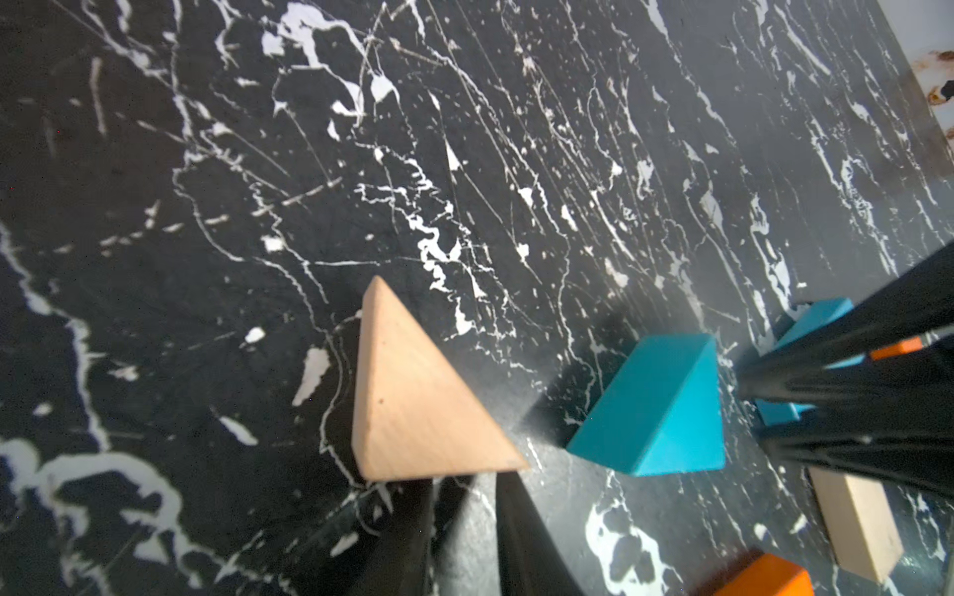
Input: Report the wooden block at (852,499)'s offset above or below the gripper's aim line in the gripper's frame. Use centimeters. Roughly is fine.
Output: Go 6 centimeters down.
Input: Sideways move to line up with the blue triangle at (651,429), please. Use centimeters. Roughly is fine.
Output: Best guess: 5 centimeters right.
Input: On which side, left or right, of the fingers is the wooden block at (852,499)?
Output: I'd say right.
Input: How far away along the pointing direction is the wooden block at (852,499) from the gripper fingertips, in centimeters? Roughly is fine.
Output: Looks like 3 centimeters.
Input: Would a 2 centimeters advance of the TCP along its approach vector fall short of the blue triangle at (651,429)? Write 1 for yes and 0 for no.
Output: 0
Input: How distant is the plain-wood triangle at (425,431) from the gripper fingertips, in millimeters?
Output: About 32 millimeters.
